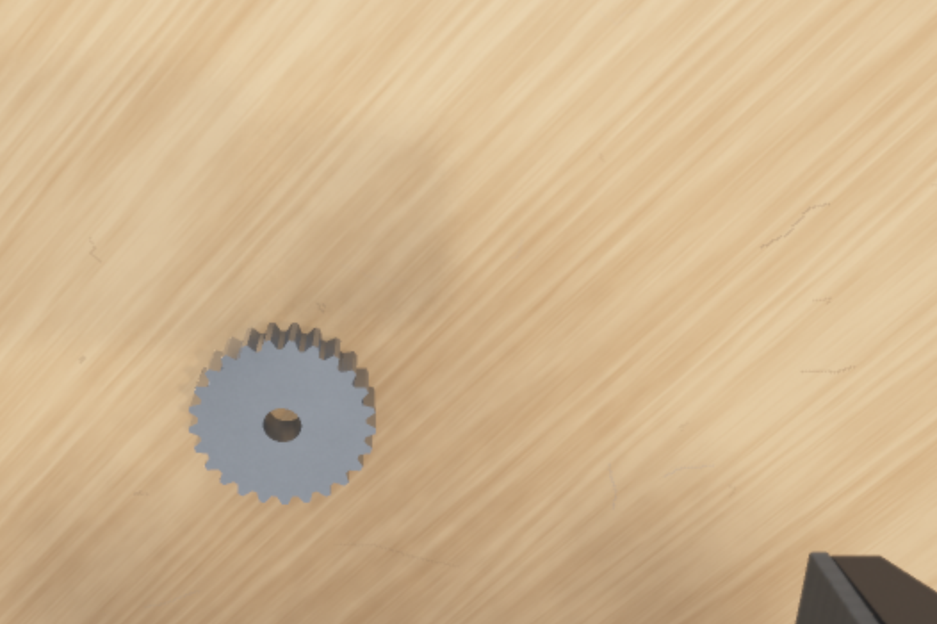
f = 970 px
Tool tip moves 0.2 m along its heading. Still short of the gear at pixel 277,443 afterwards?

No.

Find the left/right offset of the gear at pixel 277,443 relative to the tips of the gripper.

0.018 m left.

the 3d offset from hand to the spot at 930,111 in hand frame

0.105 m right, 0.033 m up, 0.094 m forward.

